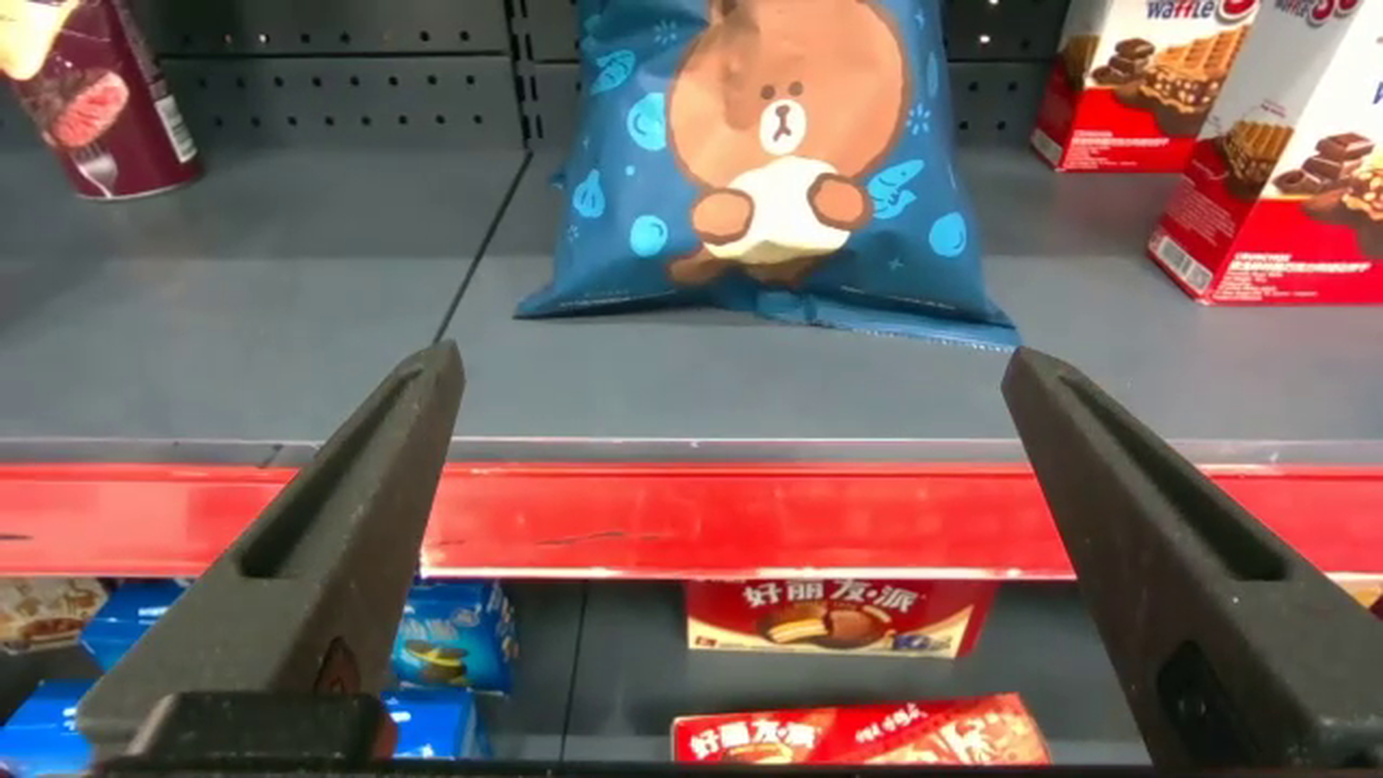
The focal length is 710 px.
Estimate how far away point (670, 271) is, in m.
0.272
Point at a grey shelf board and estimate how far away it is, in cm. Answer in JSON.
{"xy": [219, 303], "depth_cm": 31.7}
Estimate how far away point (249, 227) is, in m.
0.374
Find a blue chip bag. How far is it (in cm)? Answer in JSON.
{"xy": [766, 193], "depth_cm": 25.4}
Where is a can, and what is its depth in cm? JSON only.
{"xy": [78, 65], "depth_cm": 35.7}
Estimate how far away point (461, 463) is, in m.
0.241
